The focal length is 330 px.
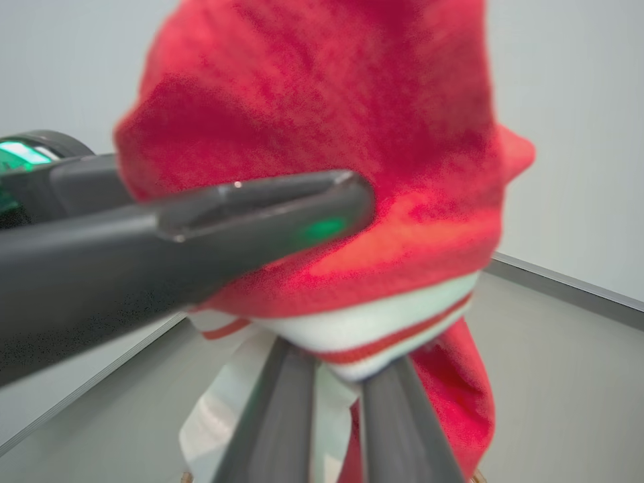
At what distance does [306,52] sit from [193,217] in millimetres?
39

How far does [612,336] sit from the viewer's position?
1.883 ft

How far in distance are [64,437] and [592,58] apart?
0.96 meters

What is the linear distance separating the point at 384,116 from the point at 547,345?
0.67 m

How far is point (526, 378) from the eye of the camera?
535 mm

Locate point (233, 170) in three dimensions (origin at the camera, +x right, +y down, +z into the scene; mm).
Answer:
(-19, -15, 71)

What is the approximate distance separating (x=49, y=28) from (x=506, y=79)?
0.60m

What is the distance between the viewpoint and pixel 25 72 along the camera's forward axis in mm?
356

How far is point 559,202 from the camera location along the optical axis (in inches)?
20.80

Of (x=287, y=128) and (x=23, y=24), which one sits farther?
(x=23, y=24)

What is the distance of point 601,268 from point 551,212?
12.7 centimetres

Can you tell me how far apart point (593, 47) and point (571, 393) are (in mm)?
505

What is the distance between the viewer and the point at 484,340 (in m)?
0.60

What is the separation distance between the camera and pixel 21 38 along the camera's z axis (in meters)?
0.34

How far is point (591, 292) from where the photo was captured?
56.9 centimetres

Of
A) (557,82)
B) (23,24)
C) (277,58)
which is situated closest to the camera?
(277,58)

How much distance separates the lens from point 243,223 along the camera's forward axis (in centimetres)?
6.1

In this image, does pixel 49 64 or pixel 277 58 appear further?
pixel 49 64

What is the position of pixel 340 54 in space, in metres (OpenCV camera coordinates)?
(0.004, -0.037, 0.065)

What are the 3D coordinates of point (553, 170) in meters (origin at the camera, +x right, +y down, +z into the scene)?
(0.366, -0.112, 0.509)

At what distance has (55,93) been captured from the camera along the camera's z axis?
38.1cm

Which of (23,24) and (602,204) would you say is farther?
(602,204)

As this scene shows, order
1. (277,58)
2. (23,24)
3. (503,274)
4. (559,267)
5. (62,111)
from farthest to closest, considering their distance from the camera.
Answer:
(503,274) → (559,267) → (62,111) → (23,24) → (277,58)
